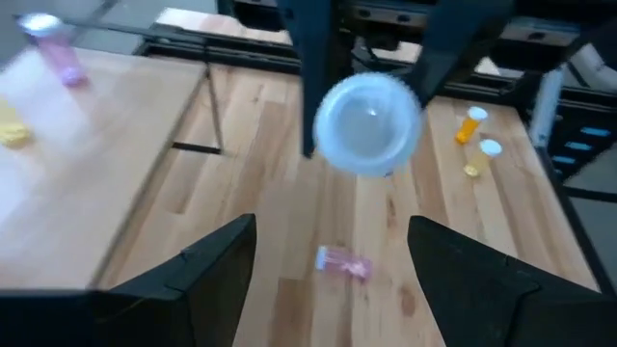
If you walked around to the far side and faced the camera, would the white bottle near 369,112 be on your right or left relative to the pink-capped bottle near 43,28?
left
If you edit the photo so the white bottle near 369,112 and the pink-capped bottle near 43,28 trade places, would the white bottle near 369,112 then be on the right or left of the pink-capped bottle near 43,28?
left
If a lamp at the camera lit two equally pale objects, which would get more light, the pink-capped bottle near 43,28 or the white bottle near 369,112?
the white bottle
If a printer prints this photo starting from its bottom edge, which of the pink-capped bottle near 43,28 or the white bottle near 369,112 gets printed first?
the white bottle
